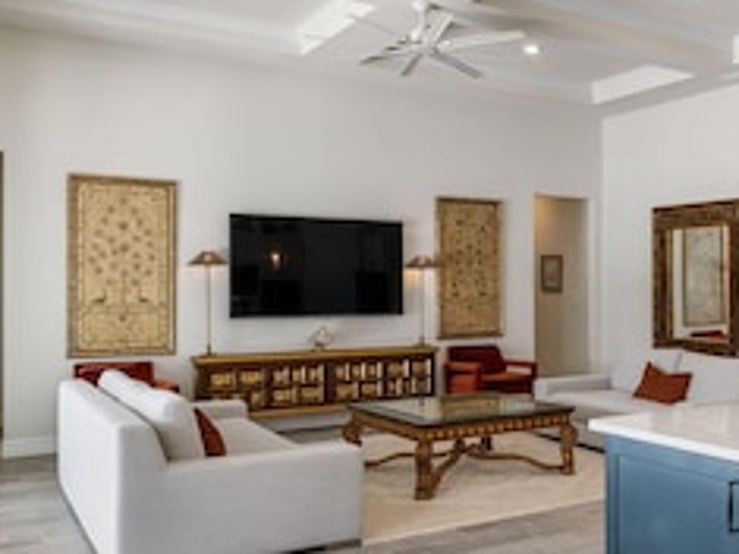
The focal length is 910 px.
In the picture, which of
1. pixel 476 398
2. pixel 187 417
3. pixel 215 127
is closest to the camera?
pixel 187 417

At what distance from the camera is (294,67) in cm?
799

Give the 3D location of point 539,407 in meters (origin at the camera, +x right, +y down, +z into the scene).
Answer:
(1.15, 0.88, 6.00)

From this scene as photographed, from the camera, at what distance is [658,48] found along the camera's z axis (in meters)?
6.72

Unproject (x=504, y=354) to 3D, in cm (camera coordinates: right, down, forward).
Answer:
(136, 76, 891)

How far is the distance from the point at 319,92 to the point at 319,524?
4.71 meters

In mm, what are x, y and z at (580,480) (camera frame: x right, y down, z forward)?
(1385, 1332, 5787)

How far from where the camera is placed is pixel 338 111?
27.6ft

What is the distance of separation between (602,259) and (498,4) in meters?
4.01

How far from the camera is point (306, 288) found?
819 cm

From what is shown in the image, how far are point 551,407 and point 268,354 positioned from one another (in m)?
2.79

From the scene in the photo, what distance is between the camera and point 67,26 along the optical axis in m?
7.30

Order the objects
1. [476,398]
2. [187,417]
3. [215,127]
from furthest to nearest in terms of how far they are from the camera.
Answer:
[215,127] → [476,398] → [187,417]

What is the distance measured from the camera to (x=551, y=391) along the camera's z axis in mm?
7424

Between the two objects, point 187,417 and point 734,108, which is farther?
point 734,108

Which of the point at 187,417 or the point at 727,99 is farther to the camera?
the point at 727,99

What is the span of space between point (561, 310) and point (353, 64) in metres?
3.68

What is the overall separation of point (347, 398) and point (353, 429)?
4.07ft

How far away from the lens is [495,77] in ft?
26.6

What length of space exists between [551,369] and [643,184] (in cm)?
234

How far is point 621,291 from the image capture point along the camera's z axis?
9049mm

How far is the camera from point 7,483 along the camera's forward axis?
6.57 metres
